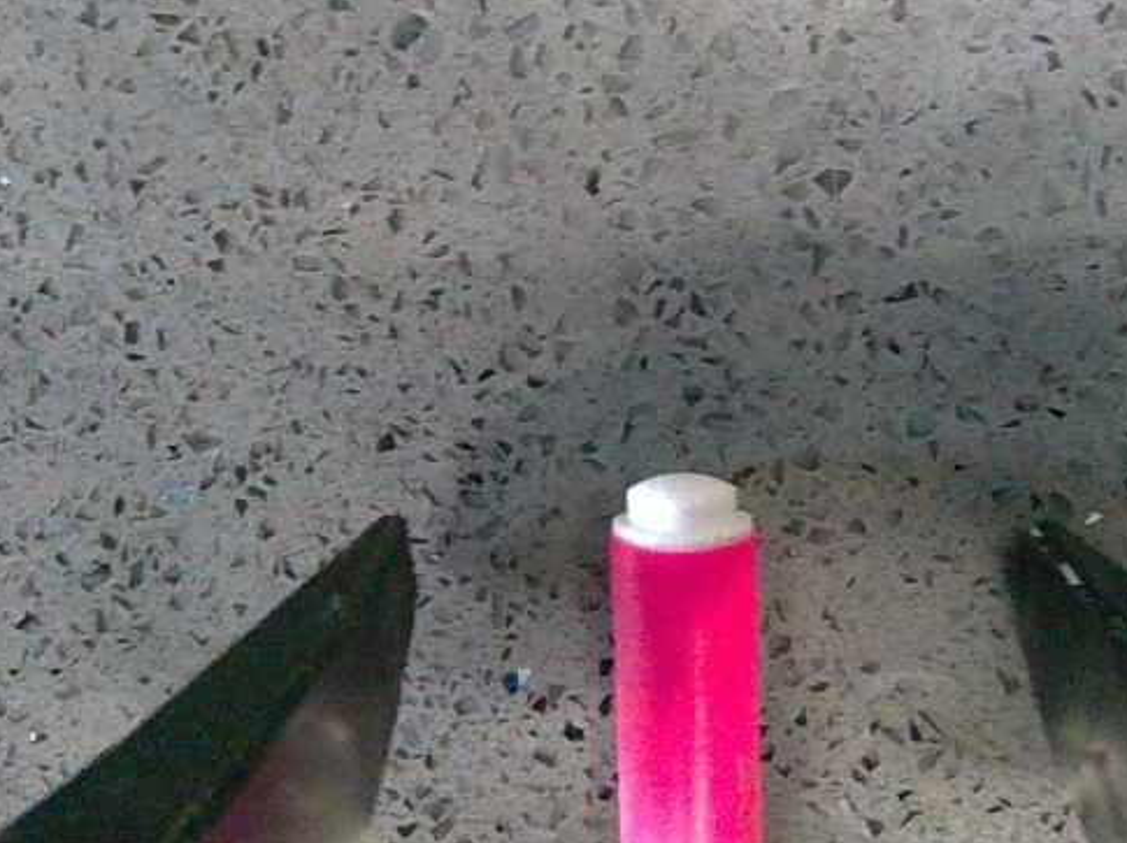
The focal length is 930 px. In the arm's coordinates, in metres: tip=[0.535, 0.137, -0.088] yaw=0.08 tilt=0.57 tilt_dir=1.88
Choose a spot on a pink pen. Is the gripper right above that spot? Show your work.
Pink pen: at (684, 546)
Going straight down, the gripper lands at: (694, 550)
Error right in the picture ≈ 0.000 m
Error up in the picture ≈ 0.003 m
Picture right, in the arm's axes = (cos(yaw), sin(yaw)) = (cos(0.08), sin(0.08)) = (0.997, 0.080)
Picture up, in the arm's axes = (-sin(yaw), cos(yaw)) = (-0.080, 0.997)
Move = error right * picture right + error up * picture up = 0.000 * (0.997, 0.080) + 0.003 * (-0.080, 0.997) = (0.000, 0.003) m
Target = tip + move = (0.535, 0.137) + (0.000, 0.003) = (0.535, 0.140) m
Length of the move = sqrt(0.000^2 + 0.003^2) = 0.003 m
Lined up (within 0.02 m)? 0.003 < 0.02, so yes
